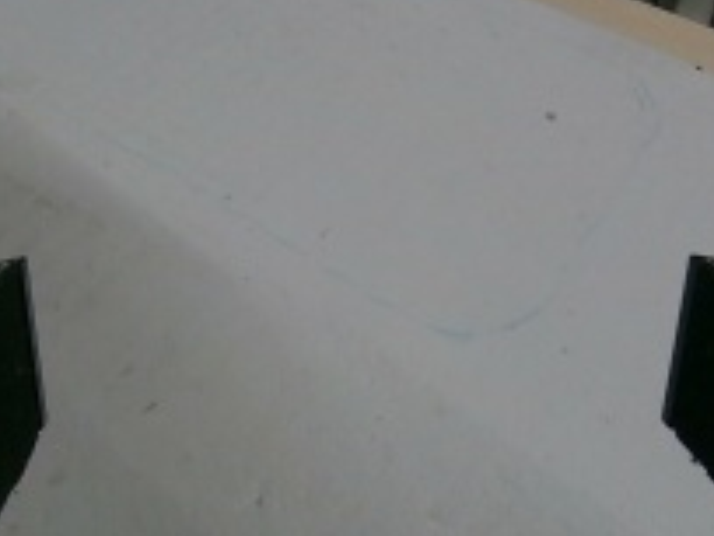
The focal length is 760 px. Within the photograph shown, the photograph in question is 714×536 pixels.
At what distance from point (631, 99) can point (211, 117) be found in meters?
0.181

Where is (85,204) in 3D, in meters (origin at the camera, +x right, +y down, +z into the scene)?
(-0.099, -0.023, 0.267)

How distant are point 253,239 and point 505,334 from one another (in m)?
0.091

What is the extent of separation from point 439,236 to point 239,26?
148 millimetres

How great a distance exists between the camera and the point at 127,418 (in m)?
0.217

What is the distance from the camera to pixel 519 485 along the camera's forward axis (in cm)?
22.1

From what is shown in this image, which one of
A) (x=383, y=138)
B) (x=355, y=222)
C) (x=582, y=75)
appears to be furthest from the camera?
(x=582, y=75)

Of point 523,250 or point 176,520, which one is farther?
point 523,250

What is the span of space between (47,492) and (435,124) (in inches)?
8.02

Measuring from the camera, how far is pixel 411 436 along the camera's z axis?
0.742 ft

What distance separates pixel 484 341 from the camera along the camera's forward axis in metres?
0.251

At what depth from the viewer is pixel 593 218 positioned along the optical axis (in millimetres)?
293

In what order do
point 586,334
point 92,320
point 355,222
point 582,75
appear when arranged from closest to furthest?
point 92,320 < point 586,334 < point 355,222 < point 582,75

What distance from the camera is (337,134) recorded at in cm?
30.6

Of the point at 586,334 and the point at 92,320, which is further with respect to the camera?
the point at 586,334

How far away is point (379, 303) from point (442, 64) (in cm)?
13.9

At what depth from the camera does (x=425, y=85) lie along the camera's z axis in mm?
333

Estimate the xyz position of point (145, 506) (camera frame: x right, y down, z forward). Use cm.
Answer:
(-5.8, 6.5, 20.2)

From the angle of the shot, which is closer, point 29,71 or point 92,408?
point 92,408

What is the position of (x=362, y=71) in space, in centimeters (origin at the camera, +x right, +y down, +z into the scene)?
(0.2, -8.6, 33.5)

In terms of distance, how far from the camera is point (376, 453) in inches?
8.72

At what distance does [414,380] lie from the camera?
238 mm

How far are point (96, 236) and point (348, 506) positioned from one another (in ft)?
0.414
